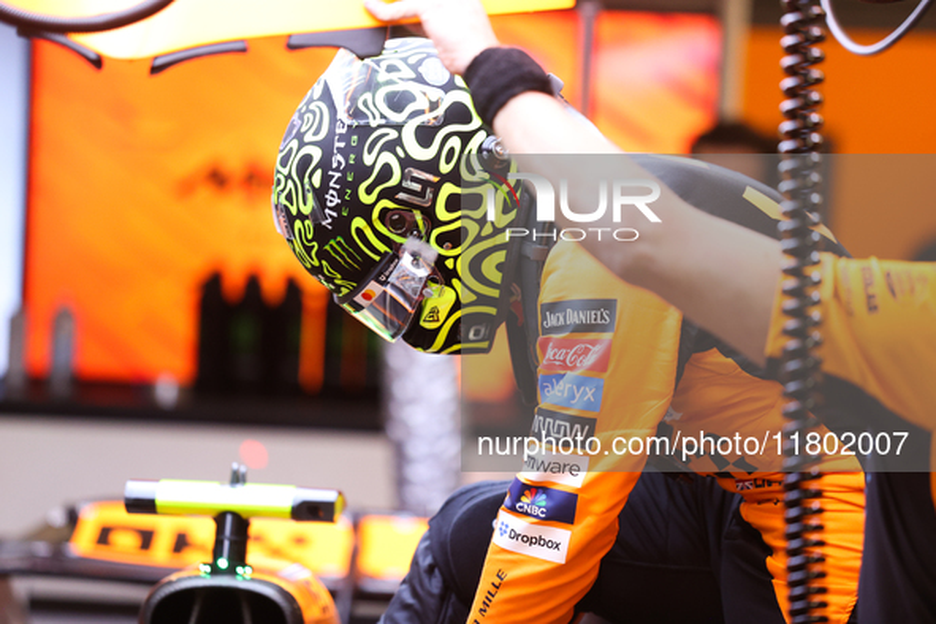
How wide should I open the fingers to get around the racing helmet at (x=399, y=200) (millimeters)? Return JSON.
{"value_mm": 227}

